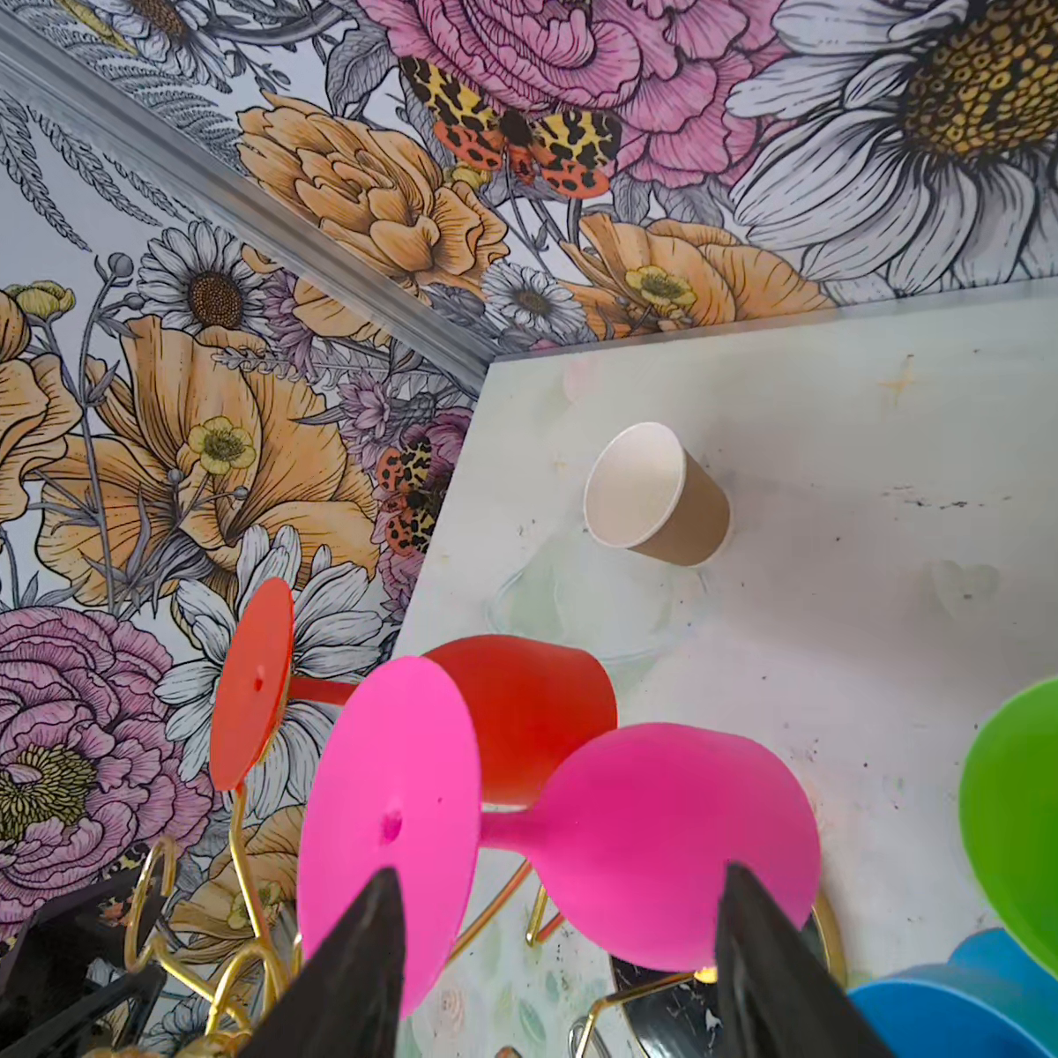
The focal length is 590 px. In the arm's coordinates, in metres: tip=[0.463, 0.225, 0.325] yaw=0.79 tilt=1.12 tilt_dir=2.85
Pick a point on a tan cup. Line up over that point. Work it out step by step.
Tan cup: at (655, 509)
Spot straight below the gripper: (983, 869)
Error right in the image ≈ -0.116 m
Error up in the image ≈ 0.206 m
Image right, in the arm's axes = (cos(yaw), sin(yaw)) = (cos(0.79), sin(0.79)) = (0.704, 0.710)
Image up, in the arm's axes = (-sin(yaw), cos(yaw)) = (-0.710, 0.704)
Move = error right × image right + error up × image up = -0.116 × (0.704, 0.710) + 0.206 × (-0.710, 0.704) = (-0.228, 0.063) m
Target = tip + move = (0.463, 0.225) + (-0.228, 0.063) = (0.235, 0.288) m
Length of the move = √((-0.228)² + 0.063²) = 0.237 m
Lined up before the move (within 0.02 m)? 0.237 ≥ 0.02, so no
